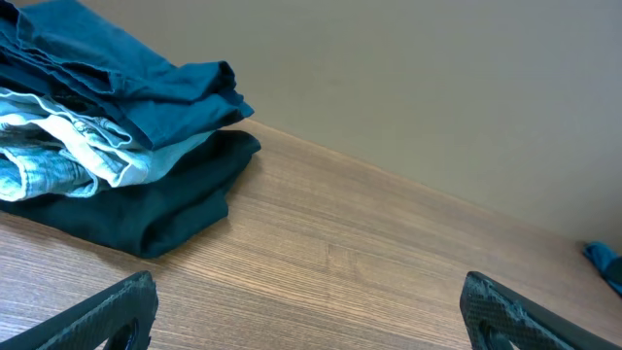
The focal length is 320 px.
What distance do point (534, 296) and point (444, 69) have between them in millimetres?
390

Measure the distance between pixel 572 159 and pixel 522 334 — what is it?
2.427 ft

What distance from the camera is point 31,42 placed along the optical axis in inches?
10.88

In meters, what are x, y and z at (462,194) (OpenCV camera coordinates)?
(0.328, 0.042, 0.683)

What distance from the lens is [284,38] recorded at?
531mm

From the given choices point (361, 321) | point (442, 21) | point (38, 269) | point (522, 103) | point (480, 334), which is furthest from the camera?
point (522, 103)

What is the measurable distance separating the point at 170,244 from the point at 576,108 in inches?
27.74

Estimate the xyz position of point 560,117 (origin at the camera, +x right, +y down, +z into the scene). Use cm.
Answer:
(46.5, -10.9, 58.3)

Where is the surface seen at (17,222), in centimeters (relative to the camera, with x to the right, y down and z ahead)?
(-24.3, 3.8, 25.7)

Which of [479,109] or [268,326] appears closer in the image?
[268,326]

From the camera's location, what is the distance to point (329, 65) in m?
0.55

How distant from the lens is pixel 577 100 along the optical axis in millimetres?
566

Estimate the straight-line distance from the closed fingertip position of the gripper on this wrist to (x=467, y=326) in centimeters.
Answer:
4.9

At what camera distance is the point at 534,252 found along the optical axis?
60.5cm

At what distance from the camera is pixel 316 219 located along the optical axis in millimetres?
422

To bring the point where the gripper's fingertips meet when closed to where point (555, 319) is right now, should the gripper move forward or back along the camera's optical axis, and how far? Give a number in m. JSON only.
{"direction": "back", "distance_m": 0.030}

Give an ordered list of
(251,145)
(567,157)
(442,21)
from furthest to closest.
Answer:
(567,157) > (442,21) > (251,145)

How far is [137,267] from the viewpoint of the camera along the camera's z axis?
26.5cm

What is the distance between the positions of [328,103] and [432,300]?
1.224 ft

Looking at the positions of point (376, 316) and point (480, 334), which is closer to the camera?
point (480, 334)

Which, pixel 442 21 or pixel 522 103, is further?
pixel 522 103

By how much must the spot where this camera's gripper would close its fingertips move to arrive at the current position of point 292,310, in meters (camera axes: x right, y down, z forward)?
(-0.017, 0.091, 0.194)

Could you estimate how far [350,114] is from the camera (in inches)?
23.51

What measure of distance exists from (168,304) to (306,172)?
1.006 feet

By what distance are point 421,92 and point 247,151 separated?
344mm

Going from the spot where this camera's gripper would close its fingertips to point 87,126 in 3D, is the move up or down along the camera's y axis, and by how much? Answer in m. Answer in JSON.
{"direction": "up", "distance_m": 0.072}

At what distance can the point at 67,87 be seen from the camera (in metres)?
0.25
